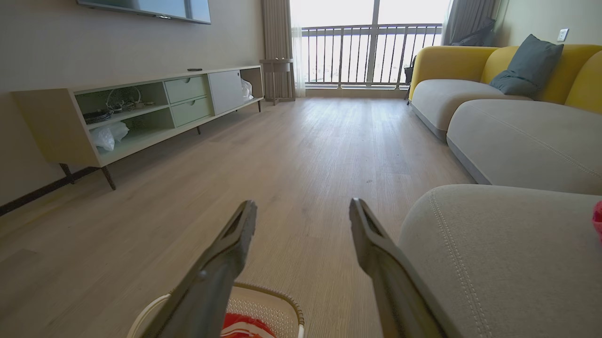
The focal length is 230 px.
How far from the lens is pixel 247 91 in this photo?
2.330m

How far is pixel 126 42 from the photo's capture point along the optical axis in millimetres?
1442

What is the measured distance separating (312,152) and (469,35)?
2.479 metres

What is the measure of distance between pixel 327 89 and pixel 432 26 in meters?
1.524

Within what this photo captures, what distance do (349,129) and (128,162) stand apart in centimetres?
161.7

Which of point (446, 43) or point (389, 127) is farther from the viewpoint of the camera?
point (446, 43)

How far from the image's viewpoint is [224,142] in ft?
5.805

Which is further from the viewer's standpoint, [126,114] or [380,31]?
[380,31]

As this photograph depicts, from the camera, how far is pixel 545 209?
1.152ft

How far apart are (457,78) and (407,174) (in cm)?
159.4

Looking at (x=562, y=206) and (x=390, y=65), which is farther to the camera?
(x=390, y=65)

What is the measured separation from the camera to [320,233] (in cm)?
84.5

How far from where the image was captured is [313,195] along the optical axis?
107.3 cm

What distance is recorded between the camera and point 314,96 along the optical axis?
3.494 m

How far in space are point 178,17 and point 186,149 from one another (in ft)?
3.353

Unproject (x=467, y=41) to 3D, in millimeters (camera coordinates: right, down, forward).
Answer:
(1846, -1414, 2513)

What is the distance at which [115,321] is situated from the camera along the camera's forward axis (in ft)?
1.897

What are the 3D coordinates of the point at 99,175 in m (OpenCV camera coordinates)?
(-1.179, 0.037, 1.343)

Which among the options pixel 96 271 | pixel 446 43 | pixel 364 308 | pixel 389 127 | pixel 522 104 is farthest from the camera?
pixel 446 43

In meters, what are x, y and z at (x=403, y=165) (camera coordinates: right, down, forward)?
(0.579, -0.019, 1.313)

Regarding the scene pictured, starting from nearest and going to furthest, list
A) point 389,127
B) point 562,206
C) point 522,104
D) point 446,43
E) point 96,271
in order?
point 562,206
point 96,271
point 522,104
point 389,127
point 446,43

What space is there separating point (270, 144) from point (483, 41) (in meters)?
2.651

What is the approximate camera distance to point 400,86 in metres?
3.194
